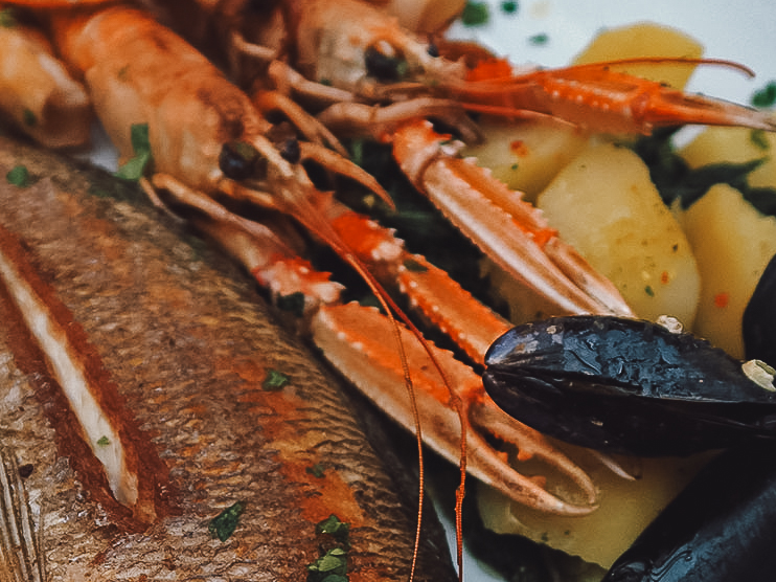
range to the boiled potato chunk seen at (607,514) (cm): 27.5
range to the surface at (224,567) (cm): 24.8
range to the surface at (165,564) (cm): 24.8
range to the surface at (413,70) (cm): 33.1
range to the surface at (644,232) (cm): 29.8
